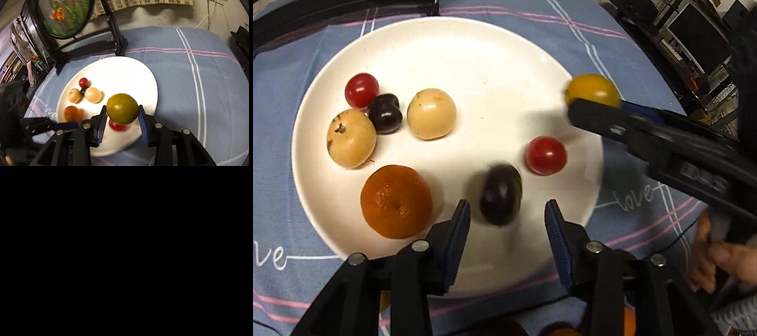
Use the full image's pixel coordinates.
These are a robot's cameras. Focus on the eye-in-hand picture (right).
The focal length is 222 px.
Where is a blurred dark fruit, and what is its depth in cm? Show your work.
Pixel: (501, 196)
Endpoints: (494, 225), (509, 164)
Apparent size = √((509 − 494)² + (225 − 164)²) = 63 px
Real size ≈ 3.8 cm
Depth = focal length × real size / apparent size = 222 × 3.8 / 63 = 13.4 cm
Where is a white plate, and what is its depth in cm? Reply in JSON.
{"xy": [492, 56], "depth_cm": 21.9}
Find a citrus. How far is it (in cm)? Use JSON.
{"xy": [593, 89], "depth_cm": 13.0}
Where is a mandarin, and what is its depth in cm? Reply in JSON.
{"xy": [396, 201], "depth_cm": 10.7}
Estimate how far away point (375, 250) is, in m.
0.11
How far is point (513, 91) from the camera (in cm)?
21.4
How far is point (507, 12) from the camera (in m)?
0.28
